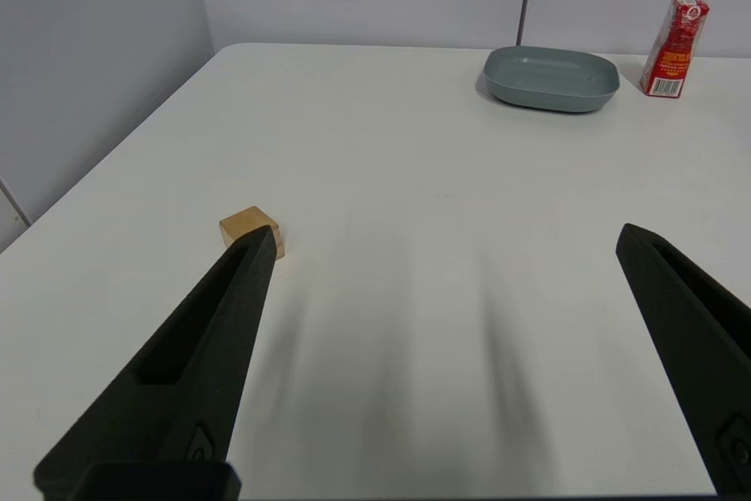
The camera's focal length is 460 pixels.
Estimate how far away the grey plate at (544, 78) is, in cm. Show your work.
Real span ~ 14.1 cm
Opposite edges: (483, 70), (618, 87)
Span in the image = sqrt((618 - 483)**2 + (87 - 70)**2) = 136 px
Depth = focal length * real span / span in the image = 460 * 14.1 / 136 = 47.7 cm
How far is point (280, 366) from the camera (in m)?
0.222
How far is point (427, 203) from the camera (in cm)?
32.7
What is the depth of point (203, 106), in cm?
44.5
